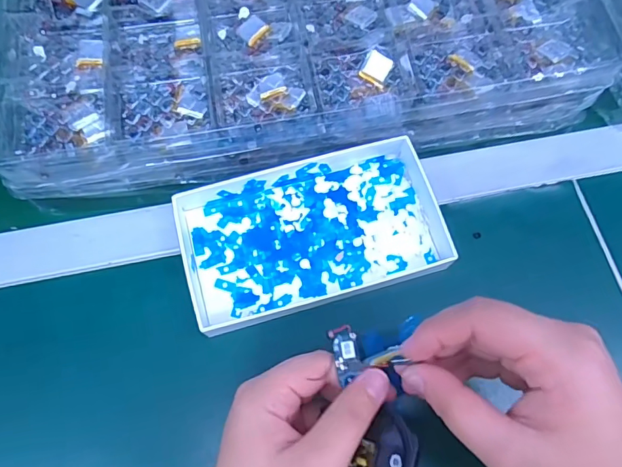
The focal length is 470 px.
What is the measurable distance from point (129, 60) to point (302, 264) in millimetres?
198

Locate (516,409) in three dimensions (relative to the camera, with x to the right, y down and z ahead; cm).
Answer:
(8.7, 7.5, 19.7)

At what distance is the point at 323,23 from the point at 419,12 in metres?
0.08

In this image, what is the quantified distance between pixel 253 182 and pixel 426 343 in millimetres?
183

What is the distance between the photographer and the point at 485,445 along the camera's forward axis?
0.19 metres

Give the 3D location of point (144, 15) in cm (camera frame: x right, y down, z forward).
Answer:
(-12.8, -16.7, 35.9)

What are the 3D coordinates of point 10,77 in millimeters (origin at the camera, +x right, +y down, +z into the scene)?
(-211, -109, 328)

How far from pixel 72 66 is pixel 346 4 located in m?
0.21

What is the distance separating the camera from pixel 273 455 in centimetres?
20.3

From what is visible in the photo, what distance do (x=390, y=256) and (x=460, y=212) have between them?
0.221ft

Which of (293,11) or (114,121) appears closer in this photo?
(114,121)

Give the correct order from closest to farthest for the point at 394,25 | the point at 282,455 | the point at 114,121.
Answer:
the point at 282,455 → the point at 114,121 → the point at 394,25

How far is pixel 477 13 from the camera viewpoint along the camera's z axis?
0.36 m

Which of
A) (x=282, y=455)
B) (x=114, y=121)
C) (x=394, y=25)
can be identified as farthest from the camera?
(x=394, y=25)

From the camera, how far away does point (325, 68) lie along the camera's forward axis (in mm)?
342

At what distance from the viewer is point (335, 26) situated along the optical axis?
1.184 feet

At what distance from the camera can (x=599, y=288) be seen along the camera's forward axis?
335 millimetres

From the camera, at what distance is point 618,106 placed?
0.37 metres

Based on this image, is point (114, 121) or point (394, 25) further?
point (394, 25)

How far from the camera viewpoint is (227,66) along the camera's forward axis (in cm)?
34.4

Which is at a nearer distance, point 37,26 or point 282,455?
point 282,455

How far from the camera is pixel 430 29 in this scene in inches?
14.14

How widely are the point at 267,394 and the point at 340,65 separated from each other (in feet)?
0.78
